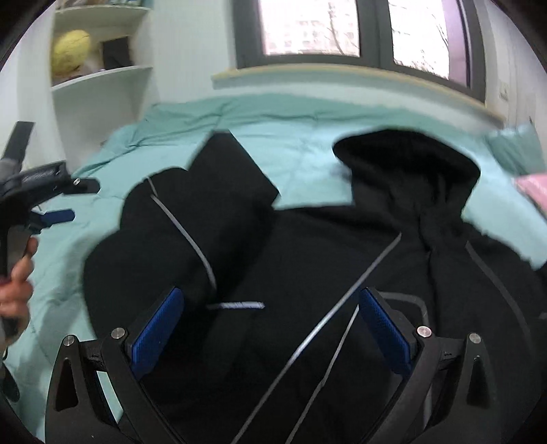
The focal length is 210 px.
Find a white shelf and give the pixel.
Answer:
[102,76]

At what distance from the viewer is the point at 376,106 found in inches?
22.96

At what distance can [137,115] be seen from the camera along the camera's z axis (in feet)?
2.586

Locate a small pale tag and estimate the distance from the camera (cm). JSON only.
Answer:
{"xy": [235, 304], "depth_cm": 17.2}

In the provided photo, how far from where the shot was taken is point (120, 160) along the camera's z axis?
0.524 metres

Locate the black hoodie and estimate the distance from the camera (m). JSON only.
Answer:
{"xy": [274, 273], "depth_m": 0.196}

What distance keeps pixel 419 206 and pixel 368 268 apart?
0.148m

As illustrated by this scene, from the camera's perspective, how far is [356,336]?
144 millimetres

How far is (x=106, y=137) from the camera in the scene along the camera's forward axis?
2.190ft

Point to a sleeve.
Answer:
[235, 174]

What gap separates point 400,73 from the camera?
0.539m

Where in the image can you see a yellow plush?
[69,51]

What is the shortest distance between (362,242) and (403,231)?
0.062 m

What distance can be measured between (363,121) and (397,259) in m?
0.559

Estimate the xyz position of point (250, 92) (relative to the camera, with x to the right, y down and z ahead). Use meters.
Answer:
(-0.080, -0.517, 0.673)

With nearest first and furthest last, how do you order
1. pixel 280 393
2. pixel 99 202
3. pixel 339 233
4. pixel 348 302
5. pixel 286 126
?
pixel 280 393 < pixel 348 302 < pixel 339 233 < pixel 99 202 < pixel 286 126

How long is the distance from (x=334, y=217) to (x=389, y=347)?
0.181 metres

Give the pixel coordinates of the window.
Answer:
[342,30]

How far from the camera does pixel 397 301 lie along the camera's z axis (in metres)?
0.158

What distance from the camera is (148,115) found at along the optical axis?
2.310 ft

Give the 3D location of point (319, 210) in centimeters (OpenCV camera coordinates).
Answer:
(5.6, -2.1, 24.2)

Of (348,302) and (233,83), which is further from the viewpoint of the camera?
(233,83)

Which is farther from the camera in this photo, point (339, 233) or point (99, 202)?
point (99, 202)
